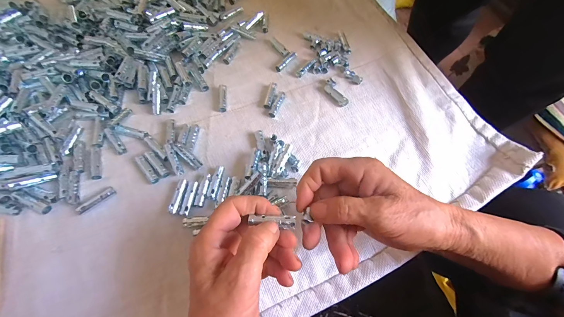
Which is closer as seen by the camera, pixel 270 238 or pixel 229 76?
pixel 270 238

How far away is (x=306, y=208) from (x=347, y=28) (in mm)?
325

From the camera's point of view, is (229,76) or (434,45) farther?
(434,45)

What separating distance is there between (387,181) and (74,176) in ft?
1.075

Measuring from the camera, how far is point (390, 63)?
37.6 cm

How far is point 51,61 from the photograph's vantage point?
339 mm

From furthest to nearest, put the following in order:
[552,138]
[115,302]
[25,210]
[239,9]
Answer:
[552,138]
[239,9]
[25,210]
[115,302]

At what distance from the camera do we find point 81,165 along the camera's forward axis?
293 millimetres

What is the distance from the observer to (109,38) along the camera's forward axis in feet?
1.232

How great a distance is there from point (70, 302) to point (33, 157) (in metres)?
0.169

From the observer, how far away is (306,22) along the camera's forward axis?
1.374ft

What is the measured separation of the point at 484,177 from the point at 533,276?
0.131 meters

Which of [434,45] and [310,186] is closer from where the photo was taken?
[310,186]

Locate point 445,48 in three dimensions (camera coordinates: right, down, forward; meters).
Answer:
(0.396, -0.266, 0.619)

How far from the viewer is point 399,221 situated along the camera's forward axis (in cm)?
18.4

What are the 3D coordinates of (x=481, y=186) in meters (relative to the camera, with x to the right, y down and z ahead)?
(0.233, 0.033, 0.298)

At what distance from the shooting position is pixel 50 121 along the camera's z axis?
1.013ft

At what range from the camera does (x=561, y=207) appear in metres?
0.292

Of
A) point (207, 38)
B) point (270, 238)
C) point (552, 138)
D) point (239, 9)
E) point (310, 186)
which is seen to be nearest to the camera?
point (270, 238)

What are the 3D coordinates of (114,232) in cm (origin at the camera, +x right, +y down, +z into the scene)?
(-17.8, 7.8, 27.0)

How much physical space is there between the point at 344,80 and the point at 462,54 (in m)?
0.929

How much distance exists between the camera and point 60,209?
27.8 cm

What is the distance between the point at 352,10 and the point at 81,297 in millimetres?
525
